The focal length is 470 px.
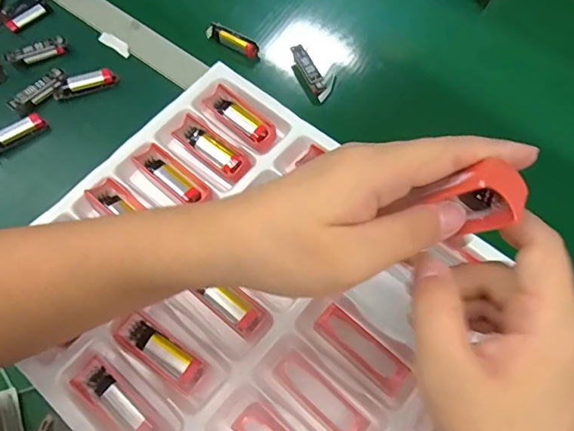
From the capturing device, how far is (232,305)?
38.3 centimetres

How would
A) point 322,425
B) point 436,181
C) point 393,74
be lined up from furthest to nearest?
point 393,74
point 322,425
point 436,181

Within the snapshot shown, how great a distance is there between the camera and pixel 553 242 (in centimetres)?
20.9

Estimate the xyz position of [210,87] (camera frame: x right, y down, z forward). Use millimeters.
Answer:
(-77, -129, 475)

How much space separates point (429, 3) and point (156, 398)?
3.390 feet

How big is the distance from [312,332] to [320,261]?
17.2cm

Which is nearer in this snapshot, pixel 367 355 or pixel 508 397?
pixel 508 397

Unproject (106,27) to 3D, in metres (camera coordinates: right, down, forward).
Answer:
(-0.227, -0.236, 0.598)

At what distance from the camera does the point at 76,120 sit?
0.55 meters

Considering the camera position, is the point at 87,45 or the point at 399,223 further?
the point at 87,45

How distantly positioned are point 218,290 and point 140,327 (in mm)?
71

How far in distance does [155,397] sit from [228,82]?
29.5 cm

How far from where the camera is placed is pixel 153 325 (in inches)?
15.18

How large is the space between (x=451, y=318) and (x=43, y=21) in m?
0.61

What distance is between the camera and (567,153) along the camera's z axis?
3.104 feet

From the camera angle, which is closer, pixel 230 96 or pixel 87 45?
pixel 230 96

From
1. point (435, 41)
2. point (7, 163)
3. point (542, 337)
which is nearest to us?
point (542, 337)

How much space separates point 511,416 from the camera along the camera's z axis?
0.20 metres

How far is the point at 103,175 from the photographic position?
441 mm

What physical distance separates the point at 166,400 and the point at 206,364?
0.04 meters

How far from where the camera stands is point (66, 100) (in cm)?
54.0

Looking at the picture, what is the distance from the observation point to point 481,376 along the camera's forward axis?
0.20m

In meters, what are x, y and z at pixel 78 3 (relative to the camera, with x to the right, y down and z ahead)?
(-0.267, -0.272, 0.613)
